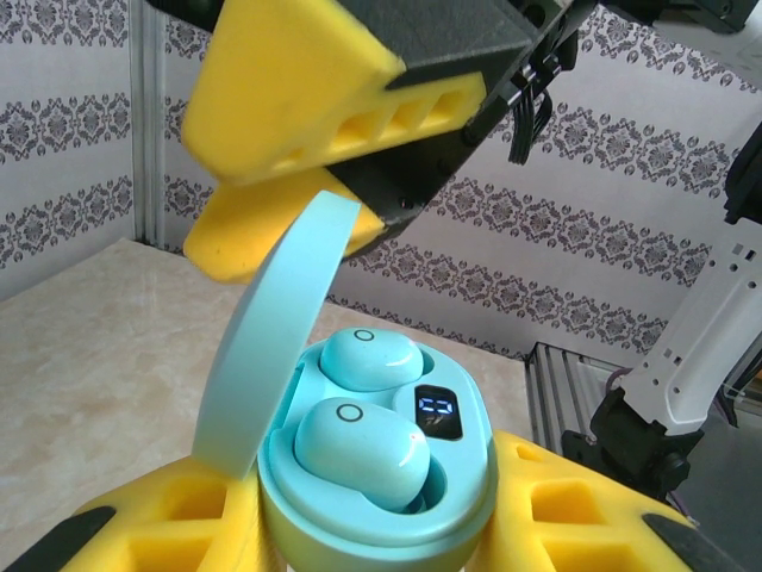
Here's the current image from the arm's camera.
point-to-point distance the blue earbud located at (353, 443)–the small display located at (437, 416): 2 cm
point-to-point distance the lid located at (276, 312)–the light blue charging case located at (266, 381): 1 cm
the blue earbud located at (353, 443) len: 2 cm
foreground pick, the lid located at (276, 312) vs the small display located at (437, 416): The lid
